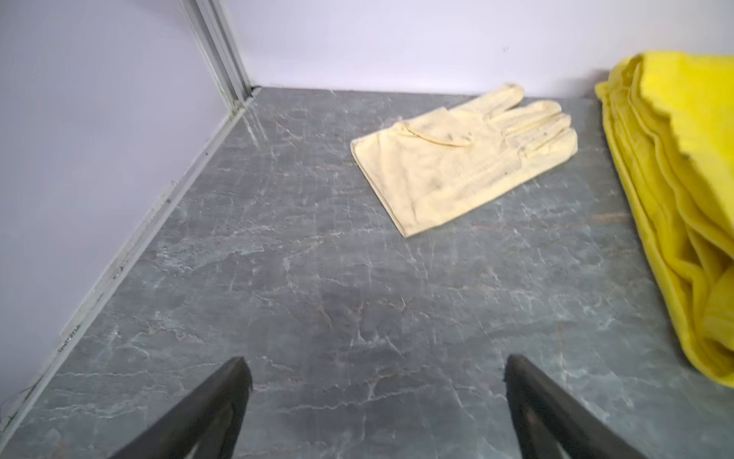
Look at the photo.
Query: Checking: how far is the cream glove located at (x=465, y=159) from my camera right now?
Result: 0.274 m
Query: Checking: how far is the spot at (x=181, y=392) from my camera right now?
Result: 0.169 m
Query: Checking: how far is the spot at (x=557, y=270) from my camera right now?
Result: 0.206 m
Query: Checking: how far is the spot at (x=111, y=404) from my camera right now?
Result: 0.167 m
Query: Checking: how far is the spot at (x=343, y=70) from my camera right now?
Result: 0.388 m
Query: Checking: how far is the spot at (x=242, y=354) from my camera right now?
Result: 0.181 m
